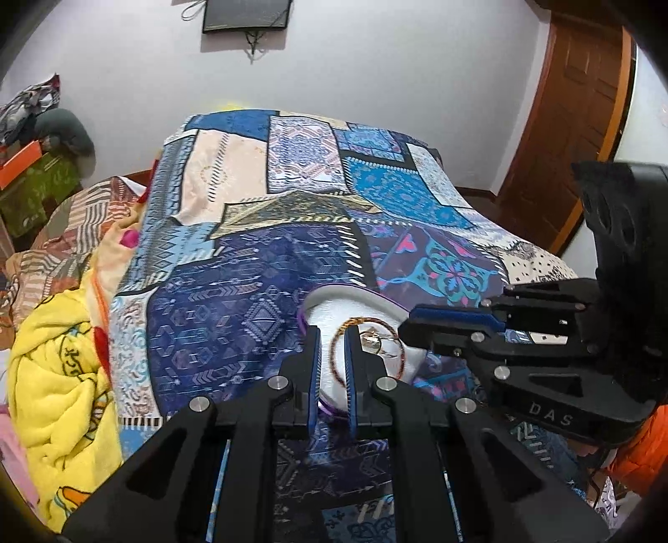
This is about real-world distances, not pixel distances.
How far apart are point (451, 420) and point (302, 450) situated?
11.7 centimetres

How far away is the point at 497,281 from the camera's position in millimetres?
273

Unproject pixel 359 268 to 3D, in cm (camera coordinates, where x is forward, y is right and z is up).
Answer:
(24.5, 2.3, 0.0)

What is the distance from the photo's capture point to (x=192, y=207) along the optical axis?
347 millimetres

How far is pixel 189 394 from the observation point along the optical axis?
0.492 feet

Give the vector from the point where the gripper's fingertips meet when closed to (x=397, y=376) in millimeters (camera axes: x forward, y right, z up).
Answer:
(31, 43, -39)

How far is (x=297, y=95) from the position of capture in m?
1.097

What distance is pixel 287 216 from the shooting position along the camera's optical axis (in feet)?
0.973

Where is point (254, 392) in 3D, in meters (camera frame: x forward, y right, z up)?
(0.074, -0.027, -0.040)

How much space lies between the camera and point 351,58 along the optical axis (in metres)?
1.002

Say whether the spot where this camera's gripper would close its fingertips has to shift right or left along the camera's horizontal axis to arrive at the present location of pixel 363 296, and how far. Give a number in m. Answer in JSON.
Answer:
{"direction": "right", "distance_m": 0.022}

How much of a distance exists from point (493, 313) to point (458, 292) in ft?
0.414

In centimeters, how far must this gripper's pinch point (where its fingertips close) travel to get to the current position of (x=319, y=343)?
2.4

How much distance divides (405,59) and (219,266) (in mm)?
1522

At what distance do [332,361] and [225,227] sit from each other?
0.229 meters

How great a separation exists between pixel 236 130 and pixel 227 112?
0.344 ft

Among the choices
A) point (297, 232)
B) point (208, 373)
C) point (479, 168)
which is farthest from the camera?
point (479, 168)

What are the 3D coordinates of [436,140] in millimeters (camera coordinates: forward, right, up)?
(1497, 686, 879)

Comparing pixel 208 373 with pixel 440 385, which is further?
pixel 440 385

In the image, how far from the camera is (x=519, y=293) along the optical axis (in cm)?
13.3

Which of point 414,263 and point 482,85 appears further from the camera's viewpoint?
point 482,85

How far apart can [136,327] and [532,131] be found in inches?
94.05

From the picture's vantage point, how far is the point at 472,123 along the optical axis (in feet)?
4.705

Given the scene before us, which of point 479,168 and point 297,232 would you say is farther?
point 479,168

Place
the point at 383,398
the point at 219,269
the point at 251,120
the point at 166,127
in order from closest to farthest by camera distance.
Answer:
the point at 383,398 → the point at 219,269 → the point at 251,120 → the point at 166,127

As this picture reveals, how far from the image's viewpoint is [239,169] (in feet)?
1.520

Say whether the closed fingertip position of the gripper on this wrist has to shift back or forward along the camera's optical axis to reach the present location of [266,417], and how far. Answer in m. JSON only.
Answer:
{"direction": "back", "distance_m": 0.067}
